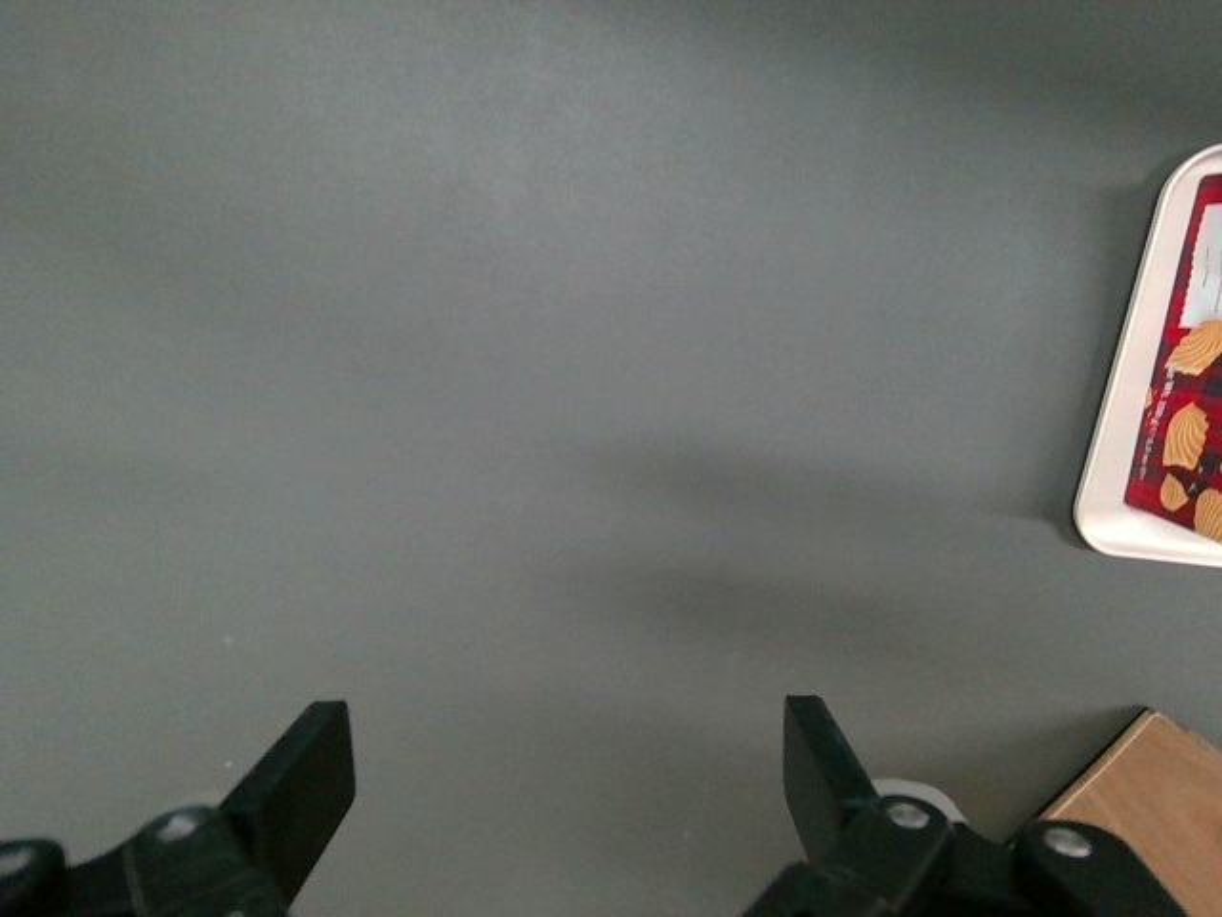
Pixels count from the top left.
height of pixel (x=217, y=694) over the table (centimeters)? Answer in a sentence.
Relative to the table, the height of pixel (x=217, y=694) is 0.0 cm.
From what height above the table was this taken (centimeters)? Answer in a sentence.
The lens's height over the table is 50.2 cm.
